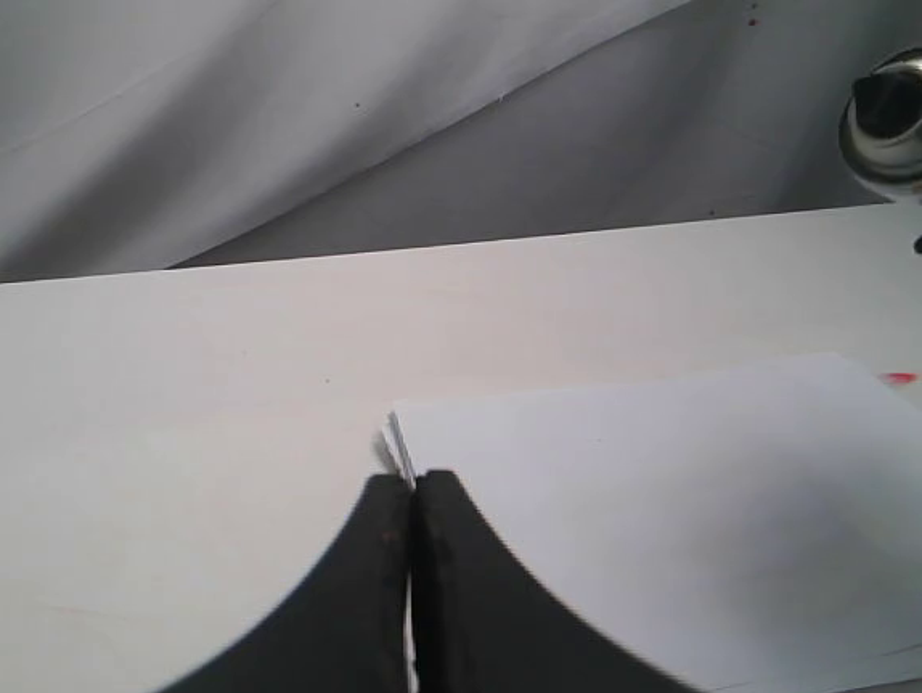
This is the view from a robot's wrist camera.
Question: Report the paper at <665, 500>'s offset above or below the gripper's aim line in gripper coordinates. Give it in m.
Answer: down: 0.15m

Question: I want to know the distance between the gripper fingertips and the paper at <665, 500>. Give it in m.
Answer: 0.33m

